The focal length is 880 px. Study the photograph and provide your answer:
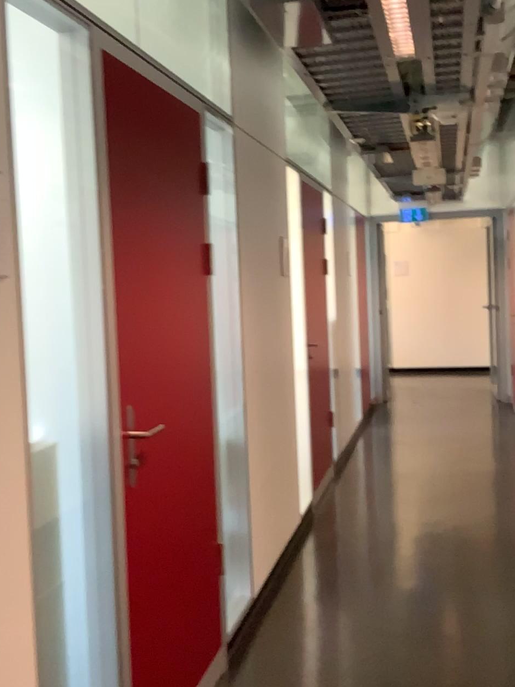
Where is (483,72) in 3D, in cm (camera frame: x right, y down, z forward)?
(96, -114, 367)

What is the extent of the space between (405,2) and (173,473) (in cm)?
163

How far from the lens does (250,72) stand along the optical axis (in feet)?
14.1

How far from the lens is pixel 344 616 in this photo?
3.78 m

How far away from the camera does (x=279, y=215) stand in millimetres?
4623

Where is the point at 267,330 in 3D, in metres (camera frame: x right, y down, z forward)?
(0.05, -0.07, 4.36)

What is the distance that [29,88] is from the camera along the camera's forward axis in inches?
85.3

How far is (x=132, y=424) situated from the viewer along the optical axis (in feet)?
8.30

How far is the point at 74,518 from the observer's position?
231cm

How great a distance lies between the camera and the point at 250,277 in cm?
413

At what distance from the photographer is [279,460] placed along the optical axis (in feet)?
14.7

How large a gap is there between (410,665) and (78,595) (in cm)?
152

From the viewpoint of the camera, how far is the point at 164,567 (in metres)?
2.79

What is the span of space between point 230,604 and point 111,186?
75.3 inches

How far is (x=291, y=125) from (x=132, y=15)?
1.35 m

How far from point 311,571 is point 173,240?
213 cm

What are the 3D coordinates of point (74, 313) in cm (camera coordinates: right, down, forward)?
(-48, -8, 230)
